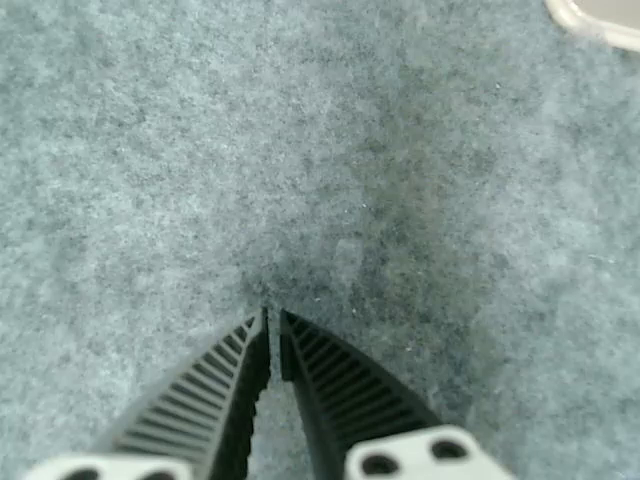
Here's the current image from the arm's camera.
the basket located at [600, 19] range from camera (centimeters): 15.9
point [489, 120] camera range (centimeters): 16.4
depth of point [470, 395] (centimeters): 15.7
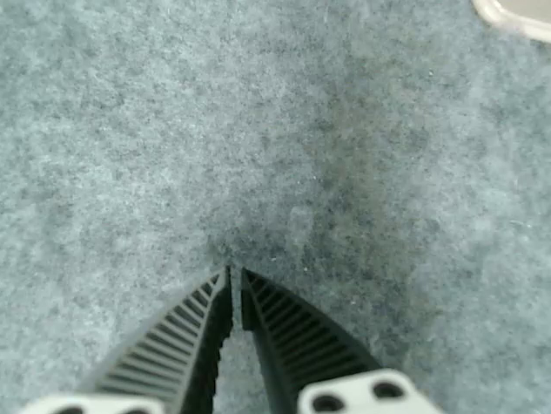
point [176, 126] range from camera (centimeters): 15.9
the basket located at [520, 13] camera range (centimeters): 16.1
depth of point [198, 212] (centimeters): 15.8
